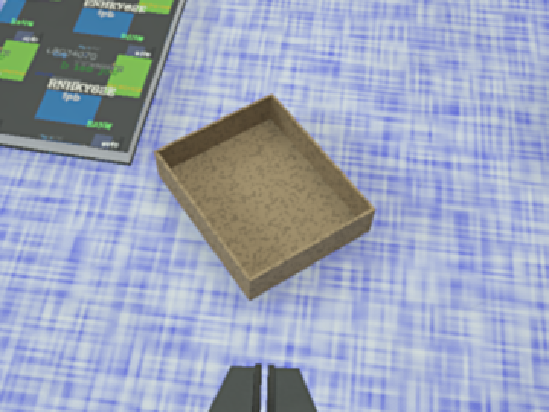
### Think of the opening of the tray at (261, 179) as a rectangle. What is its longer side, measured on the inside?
10.3 centimetres.

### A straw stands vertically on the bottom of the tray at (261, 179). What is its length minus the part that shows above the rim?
2.2 centimetres.

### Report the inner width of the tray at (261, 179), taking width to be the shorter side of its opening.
8.3 centimetres.

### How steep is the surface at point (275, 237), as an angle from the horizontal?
0°.

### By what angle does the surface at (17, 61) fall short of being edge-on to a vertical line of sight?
90°.

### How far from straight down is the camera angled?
34°.

